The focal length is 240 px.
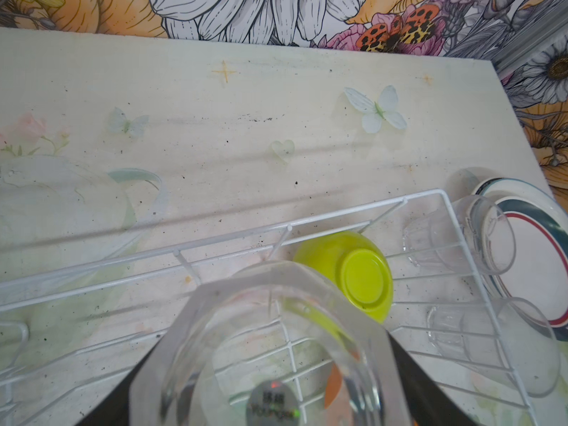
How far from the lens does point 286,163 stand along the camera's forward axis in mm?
326

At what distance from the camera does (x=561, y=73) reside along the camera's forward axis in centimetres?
48.2

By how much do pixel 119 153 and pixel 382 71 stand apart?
431 mm

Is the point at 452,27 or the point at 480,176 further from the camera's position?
the point at 452,27

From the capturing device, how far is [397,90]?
42.1cm

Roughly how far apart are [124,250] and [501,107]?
0.695 m

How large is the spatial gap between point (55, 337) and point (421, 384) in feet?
0.967

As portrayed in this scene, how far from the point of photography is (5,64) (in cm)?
25.8

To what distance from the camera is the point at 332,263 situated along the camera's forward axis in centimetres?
22.5

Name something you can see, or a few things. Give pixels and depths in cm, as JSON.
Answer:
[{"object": "plate", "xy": [542, 265], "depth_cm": 35.9}]

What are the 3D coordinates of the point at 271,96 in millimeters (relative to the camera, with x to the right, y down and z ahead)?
(-19, -161, 347)

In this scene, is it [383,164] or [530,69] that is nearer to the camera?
[383,164]

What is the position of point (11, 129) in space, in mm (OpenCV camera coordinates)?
(-293, -84, 245)

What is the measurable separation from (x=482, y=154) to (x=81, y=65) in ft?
2.062

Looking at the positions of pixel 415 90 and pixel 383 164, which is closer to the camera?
pixel 383 164

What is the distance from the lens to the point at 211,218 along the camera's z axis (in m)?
0.280

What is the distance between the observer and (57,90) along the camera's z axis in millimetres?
268

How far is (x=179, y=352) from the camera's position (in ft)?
0.245
